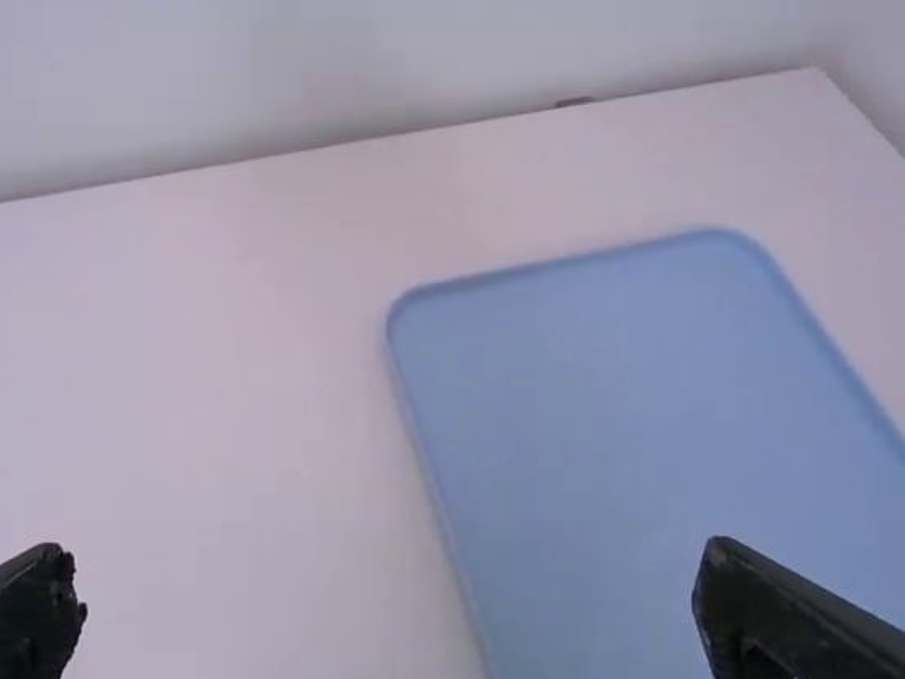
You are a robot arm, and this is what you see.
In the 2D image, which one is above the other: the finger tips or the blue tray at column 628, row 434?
the blue tray at column 628, row 434
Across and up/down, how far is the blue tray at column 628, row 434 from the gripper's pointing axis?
right by 13.9 cm, down by 13.4 cm
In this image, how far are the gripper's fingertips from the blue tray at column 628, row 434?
about 30.6 cm
